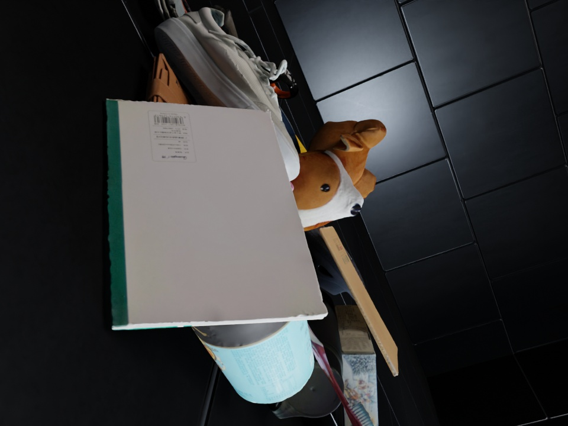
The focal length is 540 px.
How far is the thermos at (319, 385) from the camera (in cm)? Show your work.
Opposite edges: (332, 299), (277, 418)
Actual span across the view ≈ 15.3 cm
Apparent span = √((332 - 277)² + (418 - 299)²) = 131 px
Distance from the camera = focal length × actual span / apparent span = 540 × 15.3 / 131 = 63.1 cm
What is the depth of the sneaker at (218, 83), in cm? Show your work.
Opposite edges: (154, 30), (298, 149)
Actual span across the view ≈ 20.8 cm
Apparent span = √((298 - 154)² + (149 - 30)²) = 187 px
Distance from the camera = focal length × actual span / apparent span = 540 × 20.8 / 187 = 60.1 cm
